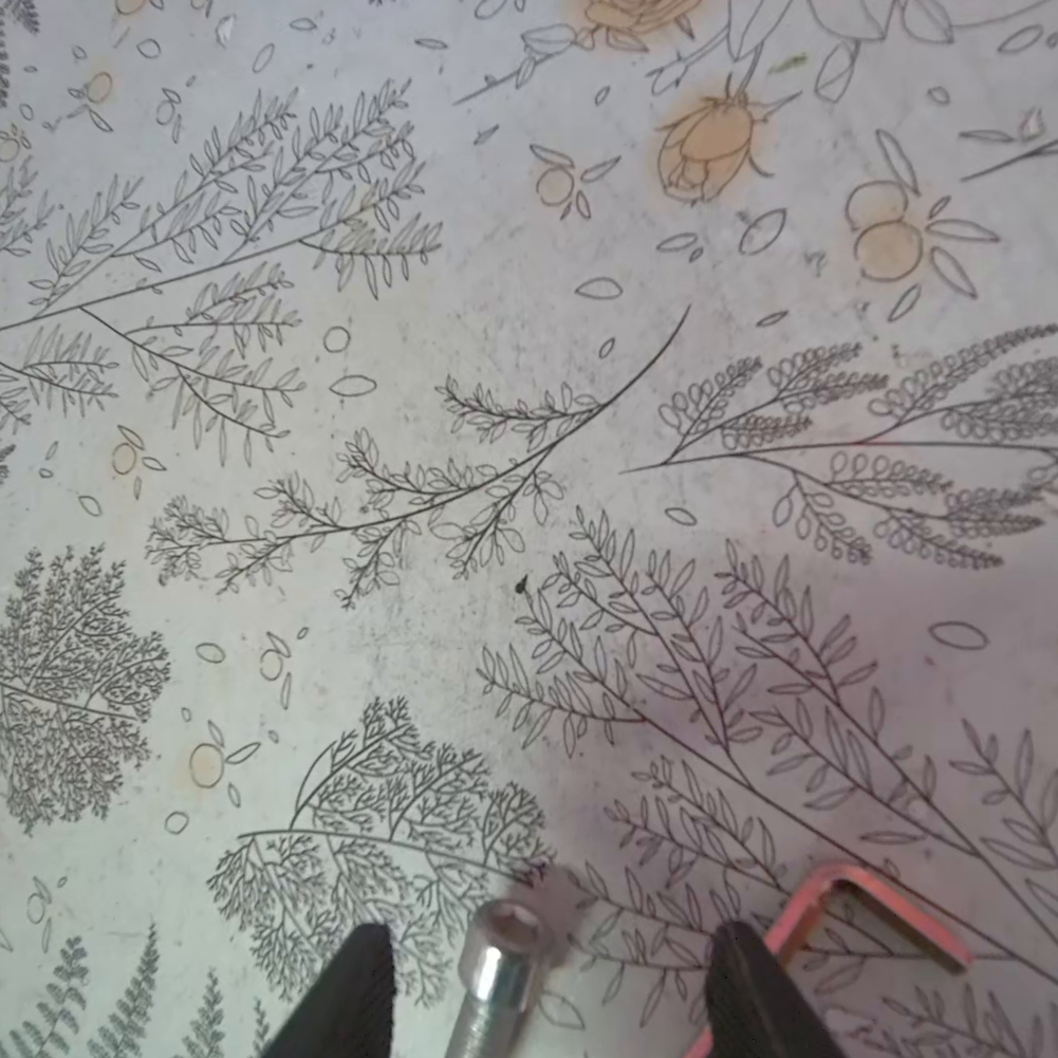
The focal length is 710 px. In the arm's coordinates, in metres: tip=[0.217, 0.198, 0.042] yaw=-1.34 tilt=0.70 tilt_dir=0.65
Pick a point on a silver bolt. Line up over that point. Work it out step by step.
Silver bolt: at (511, 936)
Going straight down, the gripper lands at: (606, 899)
Offset right in the image ≈ -0.013 m
Offset up in the image ≈ -0.004 m
Image right, in the arm's axes = (cos(yaw), sin(yaw)) = (cos(-1.34), sin(-1.34)) = (0.229, -0.973)
Image up, in the arm's axes = (-sin(yaw), cos(yaw)) = (0.973, 0.229)
Move = offset right × image right + offset up × image up = -0.013 × (0.229, -0.973) + (-0.004) × (0.973, 0.229) = (-0.007, 0.012) m
Goal = tip + move = (0.217, 0.198) + (-0.007, 0.012) = (0.210, 0.210) m
Distance to move = √((-0.007)² + 0.012²) = 0.014 m
Lined up already (within 0.02 m)? 0.014 < 0.02, so yes
